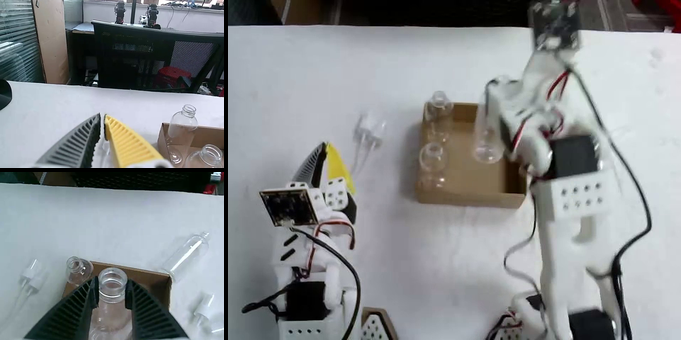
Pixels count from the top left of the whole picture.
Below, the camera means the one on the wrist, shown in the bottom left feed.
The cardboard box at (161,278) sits 29.3 cm from the camera.
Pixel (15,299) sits 35.7 cm from the camera.
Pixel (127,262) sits 37.4 cm from the camera.
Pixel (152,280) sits 30.4 cm from the camera.
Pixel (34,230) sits 43.8 cm from the camera.
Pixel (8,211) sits 47.7 cm from the camera.
